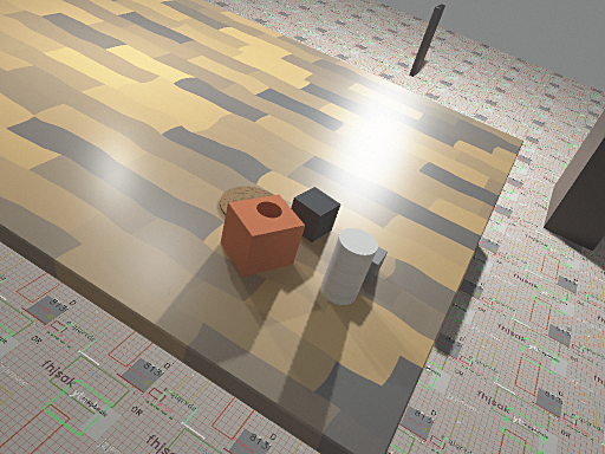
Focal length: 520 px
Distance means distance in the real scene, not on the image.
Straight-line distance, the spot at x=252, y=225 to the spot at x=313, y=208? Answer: About 0.11 m
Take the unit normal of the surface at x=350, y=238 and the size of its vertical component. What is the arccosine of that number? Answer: About 0 degrees
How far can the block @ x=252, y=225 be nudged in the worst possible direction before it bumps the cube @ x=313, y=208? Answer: About 0.03 m
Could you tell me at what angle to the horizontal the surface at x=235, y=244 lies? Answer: About 90 degrees
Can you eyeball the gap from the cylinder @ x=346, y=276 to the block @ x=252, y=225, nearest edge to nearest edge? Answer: About 0.04 m
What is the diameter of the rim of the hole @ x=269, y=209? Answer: About 0.03 m
